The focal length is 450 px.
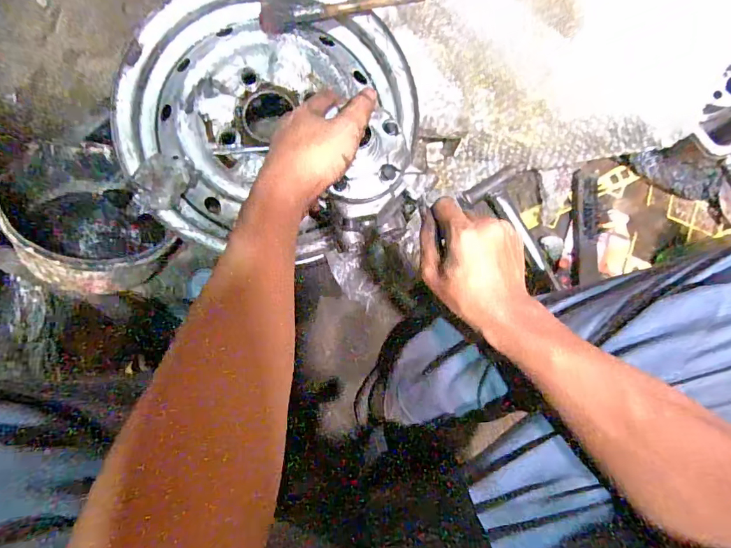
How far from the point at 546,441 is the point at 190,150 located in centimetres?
47.9

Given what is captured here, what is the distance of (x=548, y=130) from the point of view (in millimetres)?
594

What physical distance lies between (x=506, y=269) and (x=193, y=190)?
1.203 ft

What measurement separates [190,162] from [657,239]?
2.350ft

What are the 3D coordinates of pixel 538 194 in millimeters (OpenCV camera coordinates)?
(269, -125, 705)

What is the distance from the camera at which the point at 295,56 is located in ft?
1.792

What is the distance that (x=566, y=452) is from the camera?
377 millimetres

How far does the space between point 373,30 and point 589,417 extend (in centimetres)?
48.6

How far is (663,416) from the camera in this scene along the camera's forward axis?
31.4 cm

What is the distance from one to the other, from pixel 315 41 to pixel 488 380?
44.8cm

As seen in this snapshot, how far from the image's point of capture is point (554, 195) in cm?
70.0

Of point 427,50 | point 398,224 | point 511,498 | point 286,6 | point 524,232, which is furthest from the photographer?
point 524,232

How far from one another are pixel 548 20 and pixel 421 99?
21.1 cm

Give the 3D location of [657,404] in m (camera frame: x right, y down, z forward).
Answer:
(0.202, 0.090, 0.320)

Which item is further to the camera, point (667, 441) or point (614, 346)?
point (614, 346)

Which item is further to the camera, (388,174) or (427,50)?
(427,50)

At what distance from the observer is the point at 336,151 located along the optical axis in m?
0.332

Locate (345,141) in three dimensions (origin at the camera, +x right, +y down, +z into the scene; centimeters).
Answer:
(-1.5, -10.0, 33.7)

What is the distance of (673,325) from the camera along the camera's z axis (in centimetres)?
37.1

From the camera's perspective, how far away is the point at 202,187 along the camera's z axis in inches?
20.94

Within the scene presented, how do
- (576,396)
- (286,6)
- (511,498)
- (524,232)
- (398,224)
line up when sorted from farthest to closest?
(524,232) > (286,6) > (398,224) > (511,498) > (576,396)

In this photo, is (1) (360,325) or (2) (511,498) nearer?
(2) (511,498)

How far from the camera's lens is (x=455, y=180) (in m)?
0.664
